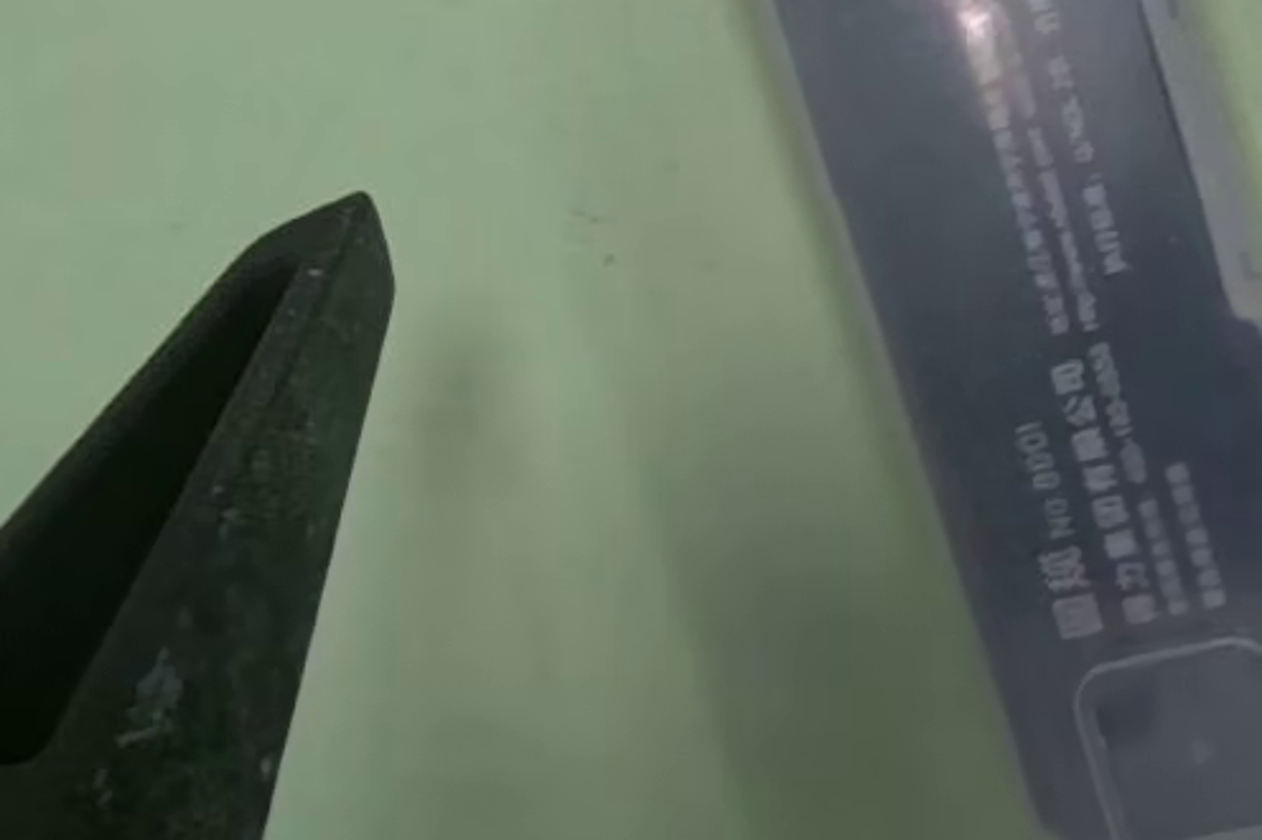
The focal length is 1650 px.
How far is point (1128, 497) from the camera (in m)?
0.14
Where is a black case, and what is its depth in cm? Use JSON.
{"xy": [1016, 151], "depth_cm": 13.3}
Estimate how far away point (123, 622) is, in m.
0.08
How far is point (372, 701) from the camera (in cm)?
17.6
